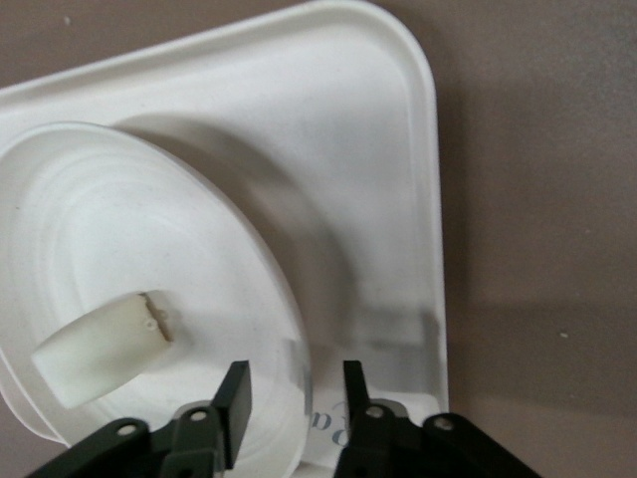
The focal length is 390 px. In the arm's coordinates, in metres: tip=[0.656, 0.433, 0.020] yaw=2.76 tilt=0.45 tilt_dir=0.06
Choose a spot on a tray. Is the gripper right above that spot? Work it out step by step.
Tray: at (302, 107)
Going straight down, the gripper lands at: (302, 372)
Gap right in the picture ≈ 0.000 m
Gap up in the picture ≈ 0.110 m
Picture right, in the arm's axes = (cos(yaw), sin(yaw)) = (cos(2.76), sin(2.76)) = (-0.928, 0.372)
Picture up, in the arm's axes = (-sin(yaw), cos(yaw)) = (-0.372, -0.928)
Move = gap right × picture right + gap up × picture up = 0.000 × (-0.928, 0.372) + 0.110 × (-0.372, -0.928) = (-0.041, -0.102) m
New position = tip + move = (0.656, 0.433) + (-0.041, -0.102) = (0.615, 0.331) m
Distance to move = √((-0.041)² + (-0.102)²) = 0.110 m
Lined up (within 0.02 m)? 0.110 ≥ 0.02, so no
